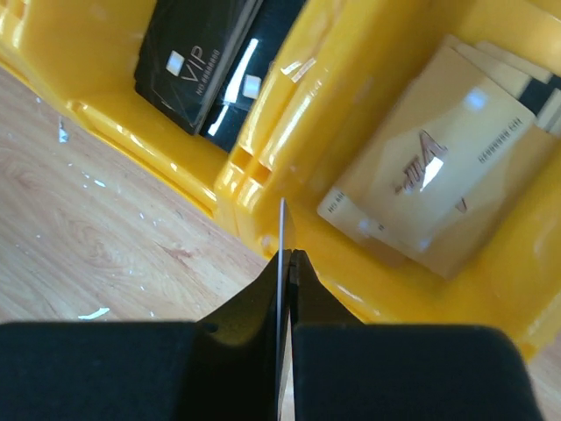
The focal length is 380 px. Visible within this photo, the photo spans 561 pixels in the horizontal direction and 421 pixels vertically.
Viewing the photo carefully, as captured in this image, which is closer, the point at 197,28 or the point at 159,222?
the point at 197,28

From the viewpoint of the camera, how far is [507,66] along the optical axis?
162mm

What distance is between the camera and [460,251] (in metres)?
0.190

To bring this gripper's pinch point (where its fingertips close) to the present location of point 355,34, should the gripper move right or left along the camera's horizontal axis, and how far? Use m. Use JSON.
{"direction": "right", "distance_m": 0.019}

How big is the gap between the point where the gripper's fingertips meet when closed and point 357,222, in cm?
6.5

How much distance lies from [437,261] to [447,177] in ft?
0.150

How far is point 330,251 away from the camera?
0.193 meters

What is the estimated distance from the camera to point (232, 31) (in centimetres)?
19.0

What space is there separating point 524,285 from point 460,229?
0.056m

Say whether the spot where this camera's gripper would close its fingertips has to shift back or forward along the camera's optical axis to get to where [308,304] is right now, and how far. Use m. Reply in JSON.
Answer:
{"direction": "back", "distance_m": 0.061}

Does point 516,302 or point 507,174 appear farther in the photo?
point 507,174

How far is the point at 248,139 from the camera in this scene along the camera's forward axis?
0.139m

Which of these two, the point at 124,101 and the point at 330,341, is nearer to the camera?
the point at 330,341

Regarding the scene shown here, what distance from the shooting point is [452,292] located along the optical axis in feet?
0.607

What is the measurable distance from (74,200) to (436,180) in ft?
0.809

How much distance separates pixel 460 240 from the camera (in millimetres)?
189

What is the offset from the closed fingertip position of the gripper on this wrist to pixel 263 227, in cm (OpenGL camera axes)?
(-1.2, 1.1, -2.3)

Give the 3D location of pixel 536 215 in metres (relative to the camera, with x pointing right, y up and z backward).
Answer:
(0.109, -0.002, -0.152)

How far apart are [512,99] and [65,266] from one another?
317 millimetres

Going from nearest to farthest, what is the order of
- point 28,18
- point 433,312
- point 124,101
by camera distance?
point 28,18
point 433,312
point 124,101

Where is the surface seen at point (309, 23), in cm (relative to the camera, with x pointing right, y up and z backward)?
(1.0, 6.2, -12.3)

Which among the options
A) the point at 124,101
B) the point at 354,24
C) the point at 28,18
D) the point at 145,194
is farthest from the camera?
the point at 145,194

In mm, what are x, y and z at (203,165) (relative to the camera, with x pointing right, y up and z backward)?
(-40, 24, -202)

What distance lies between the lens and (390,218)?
0.640 ft

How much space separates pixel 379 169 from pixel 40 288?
0.936 ft

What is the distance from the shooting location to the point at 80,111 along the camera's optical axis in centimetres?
20.3

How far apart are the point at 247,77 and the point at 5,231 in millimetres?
245
